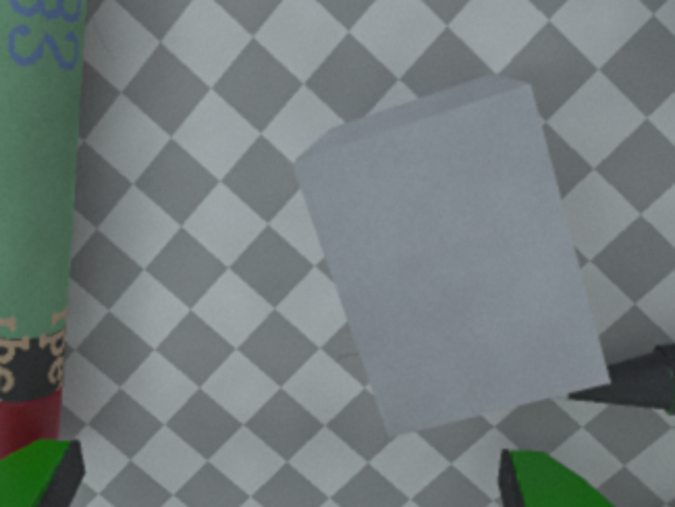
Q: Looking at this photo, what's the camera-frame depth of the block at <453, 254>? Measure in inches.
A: 3.2in
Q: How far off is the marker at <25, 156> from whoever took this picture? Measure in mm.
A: 110mm
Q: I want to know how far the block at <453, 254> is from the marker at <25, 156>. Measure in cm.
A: 6.9cm
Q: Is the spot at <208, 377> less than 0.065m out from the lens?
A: No
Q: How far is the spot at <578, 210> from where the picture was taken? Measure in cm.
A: 11.8cm
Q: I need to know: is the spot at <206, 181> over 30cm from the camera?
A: No
